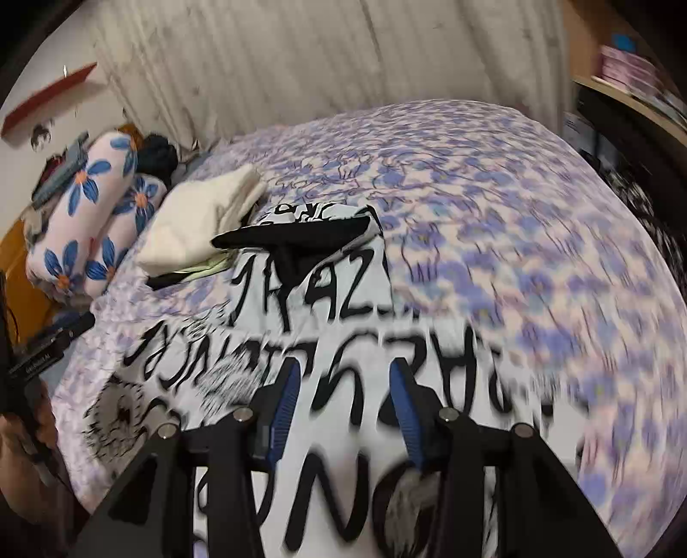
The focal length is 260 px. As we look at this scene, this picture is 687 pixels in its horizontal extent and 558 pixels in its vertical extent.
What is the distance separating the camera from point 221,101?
3.246 feet

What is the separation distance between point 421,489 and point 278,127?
142.3 centimetres

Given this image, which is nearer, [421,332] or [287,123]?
[421,332]

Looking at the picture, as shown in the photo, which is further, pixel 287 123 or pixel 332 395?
pixel 287 123

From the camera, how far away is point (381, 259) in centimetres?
34.2

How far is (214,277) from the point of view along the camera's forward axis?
46.1 centimetres

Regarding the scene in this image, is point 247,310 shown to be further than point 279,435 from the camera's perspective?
Yes

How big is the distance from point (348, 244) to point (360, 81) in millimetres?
1068

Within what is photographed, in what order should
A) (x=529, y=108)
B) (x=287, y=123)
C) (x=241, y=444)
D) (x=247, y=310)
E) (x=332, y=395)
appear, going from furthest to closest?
(x=287, y=123) → (x=529, y=108) → (x=247, y=310) → (x=332, y=395) → (x=241, y=444)

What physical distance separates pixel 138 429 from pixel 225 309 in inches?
9.34

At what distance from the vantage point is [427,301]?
310mm

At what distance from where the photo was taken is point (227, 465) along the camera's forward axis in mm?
54

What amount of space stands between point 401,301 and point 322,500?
0.785 ft

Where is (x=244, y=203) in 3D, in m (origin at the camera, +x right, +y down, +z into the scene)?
(-0.212, -0.194, 0.512)

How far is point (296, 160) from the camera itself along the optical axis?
2.201 feet

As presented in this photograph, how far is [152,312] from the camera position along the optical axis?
0.452m

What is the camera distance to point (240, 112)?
3.498ft

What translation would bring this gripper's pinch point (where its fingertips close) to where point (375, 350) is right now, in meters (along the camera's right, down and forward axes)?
(0.032, 0.021, 0.132)

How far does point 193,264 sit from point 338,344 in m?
0.366

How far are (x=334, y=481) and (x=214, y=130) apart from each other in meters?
1.562

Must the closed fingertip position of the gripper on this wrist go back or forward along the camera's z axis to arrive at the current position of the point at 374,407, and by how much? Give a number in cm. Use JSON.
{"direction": "forward", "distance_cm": 9.5}

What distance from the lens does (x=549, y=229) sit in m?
0.315

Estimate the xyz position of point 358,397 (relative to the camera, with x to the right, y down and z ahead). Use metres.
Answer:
(0.014, 0.097, 0.232)

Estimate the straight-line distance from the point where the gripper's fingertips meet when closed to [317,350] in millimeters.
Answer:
147

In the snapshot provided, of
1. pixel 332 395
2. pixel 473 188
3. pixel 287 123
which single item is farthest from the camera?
pixel 287 123

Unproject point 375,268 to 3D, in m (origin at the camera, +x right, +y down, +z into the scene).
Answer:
(0.041, -0.032, 0.335)

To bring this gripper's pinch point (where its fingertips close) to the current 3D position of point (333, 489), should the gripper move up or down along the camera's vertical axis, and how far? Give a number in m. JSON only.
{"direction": "down", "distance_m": 0.131}
